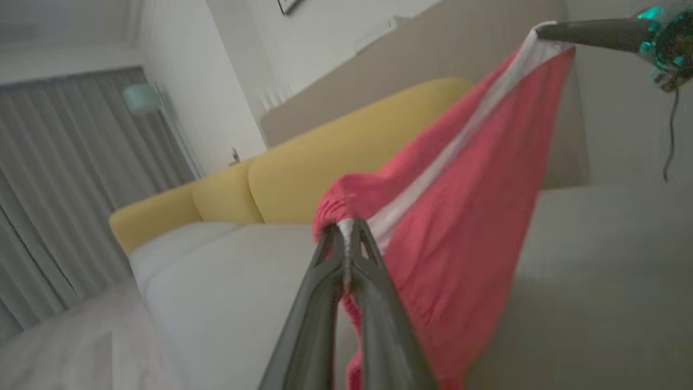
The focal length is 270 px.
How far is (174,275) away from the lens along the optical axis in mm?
946

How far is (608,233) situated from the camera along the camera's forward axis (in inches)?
14.03

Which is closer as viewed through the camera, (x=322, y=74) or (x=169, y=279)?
(x=169, y=279)

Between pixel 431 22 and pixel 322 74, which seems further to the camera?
pixel 322 74

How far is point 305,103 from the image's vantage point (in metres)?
1.327

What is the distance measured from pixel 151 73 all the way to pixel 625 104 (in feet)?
12.458

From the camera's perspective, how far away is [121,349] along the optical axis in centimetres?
130.9

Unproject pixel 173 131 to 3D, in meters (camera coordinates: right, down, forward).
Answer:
(-2.048, -0.885, 3.078)

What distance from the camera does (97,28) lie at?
95.53 inches

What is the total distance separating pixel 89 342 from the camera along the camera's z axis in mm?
1525

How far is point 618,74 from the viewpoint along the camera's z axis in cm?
72.6

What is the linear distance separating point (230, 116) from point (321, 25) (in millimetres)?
925

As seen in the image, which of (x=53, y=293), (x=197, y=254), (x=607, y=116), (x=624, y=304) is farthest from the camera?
(x=53, y=293)

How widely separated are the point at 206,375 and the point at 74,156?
3331mm

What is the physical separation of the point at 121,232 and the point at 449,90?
8.352 ft

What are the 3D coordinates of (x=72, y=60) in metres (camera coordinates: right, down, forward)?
(-2.784, -1.485, 2.501)

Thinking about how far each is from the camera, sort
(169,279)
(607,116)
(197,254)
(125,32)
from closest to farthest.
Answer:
(607,116) < (169,279) < (197,254) < (125,32)

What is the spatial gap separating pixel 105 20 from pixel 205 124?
150.6 centimetres

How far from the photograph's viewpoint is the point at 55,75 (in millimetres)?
2408

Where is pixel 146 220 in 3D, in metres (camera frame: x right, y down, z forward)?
(-1.662, 0.118, 2.158)

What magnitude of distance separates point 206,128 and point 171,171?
1194 mm

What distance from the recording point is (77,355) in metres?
1.402
